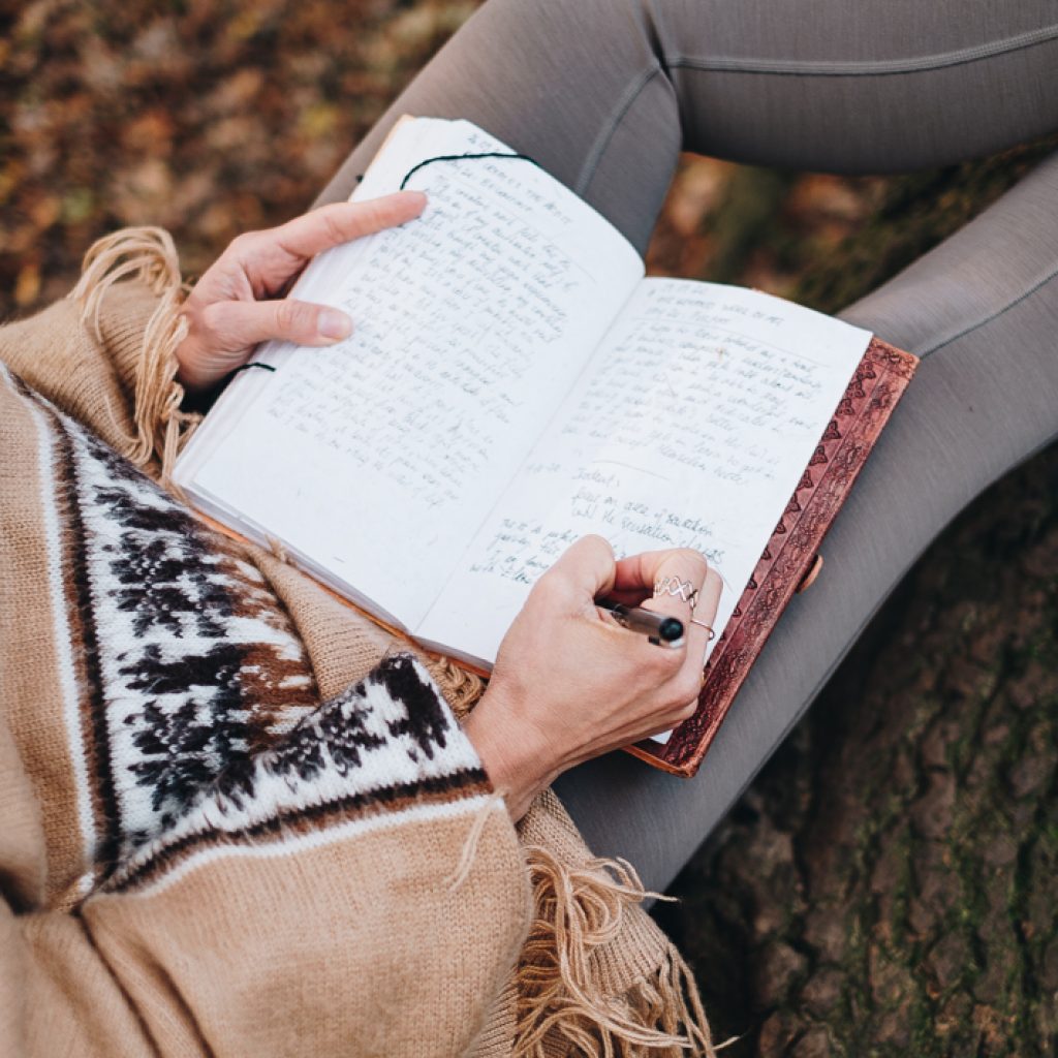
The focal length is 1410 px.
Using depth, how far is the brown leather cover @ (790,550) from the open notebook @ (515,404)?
Roughly 13.0cm
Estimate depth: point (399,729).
Roughly 50.5cm
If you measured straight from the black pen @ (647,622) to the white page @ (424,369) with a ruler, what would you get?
Roughly 15.3cm
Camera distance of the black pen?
Roughly 50.4cm
